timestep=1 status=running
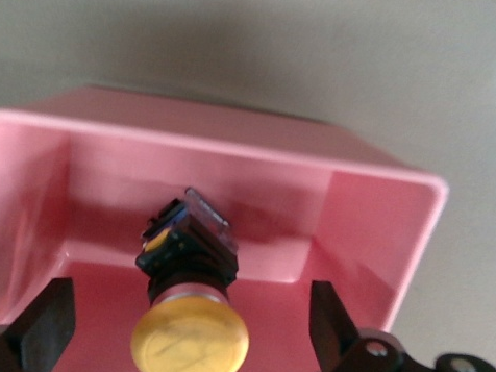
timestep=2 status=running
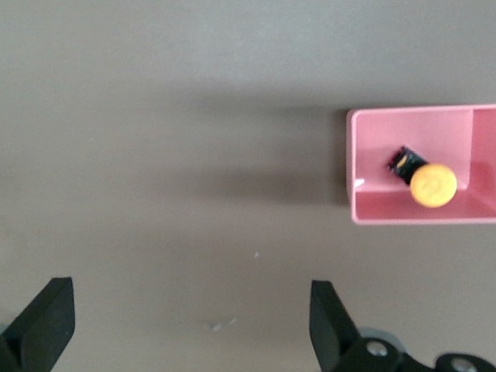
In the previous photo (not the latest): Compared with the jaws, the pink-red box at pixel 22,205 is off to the left.
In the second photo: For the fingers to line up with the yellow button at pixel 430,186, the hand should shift 19.7 cm to the right.
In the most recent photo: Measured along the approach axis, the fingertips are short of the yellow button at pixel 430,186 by 19.1 cm.
